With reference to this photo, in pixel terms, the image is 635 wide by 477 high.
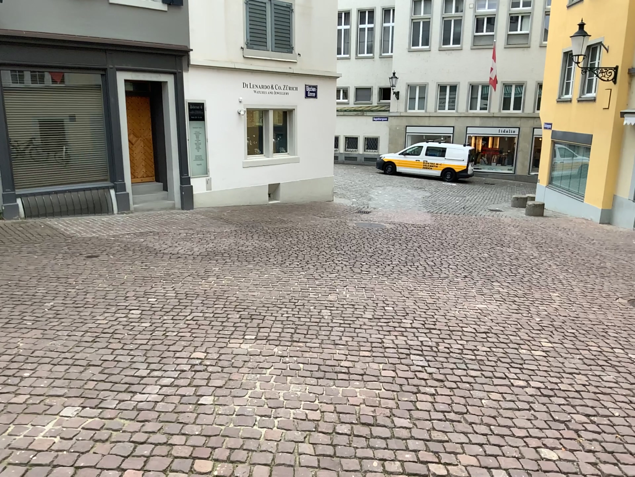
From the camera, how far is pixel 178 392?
327 centimetres

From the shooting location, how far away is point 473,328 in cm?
500

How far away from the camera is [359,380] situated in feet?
11.8

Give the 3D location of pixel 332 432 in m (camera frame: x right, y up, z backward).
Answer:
(0.11, -1.06, -2.90)

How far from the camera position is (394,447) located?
110 inches

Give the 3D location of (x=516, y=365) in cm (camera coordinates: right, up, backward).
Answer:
(158, -98, -411)

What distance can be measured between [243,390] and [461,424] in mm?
1343

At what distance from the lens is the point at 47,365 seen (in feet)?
11.9

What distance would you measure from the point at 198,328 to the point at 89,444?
2.01 metres

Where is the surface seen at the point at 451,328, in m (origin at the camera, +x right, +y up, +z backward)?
(1.31, -0.84, -4.97)

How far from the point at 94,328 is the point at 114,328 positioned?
0.54 ft

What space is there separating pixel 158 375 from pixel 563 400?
2.70 meters

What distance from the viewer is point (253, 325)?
4.78 metres

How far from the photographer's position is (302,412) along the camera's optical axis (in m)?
3.10

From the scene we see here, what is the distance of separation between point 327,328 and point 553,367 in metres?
1.88

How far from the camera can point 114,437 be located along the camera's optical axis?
273cm

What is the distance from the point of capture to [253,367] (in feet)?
12.2
